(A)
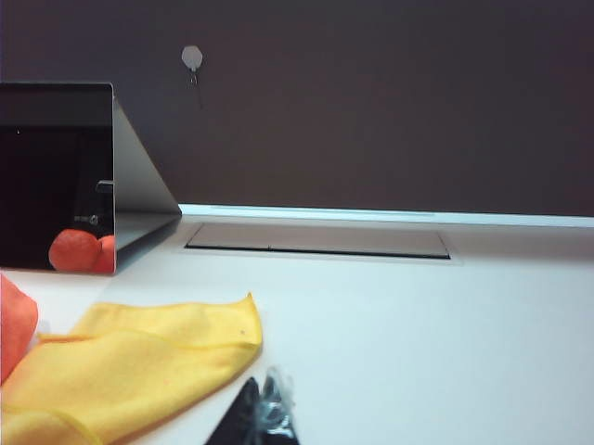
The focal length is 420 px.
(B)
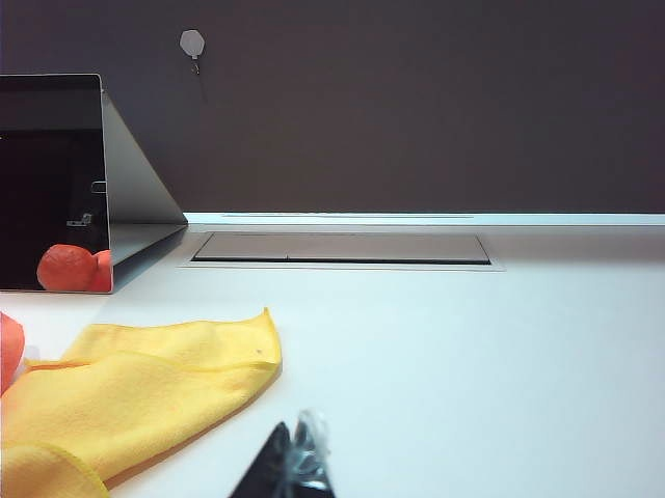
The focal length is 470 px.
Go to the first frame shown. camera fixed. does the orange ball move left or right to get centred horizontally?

Right

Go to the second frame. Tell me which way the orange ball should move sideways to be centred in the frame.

Right

